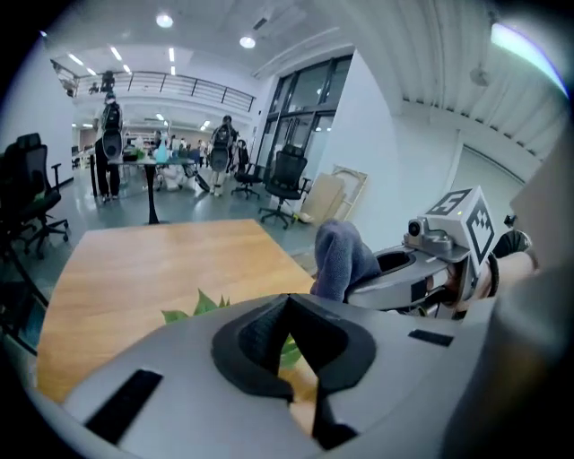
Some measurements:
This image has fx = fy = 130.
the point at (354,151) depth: 8 feet
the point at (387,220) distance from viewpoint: 7 feet
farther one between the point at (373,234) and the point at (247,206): the point at (247,206)
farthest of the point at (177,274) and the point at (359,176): the point at (359,176)
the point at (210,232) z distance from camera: 2 feet
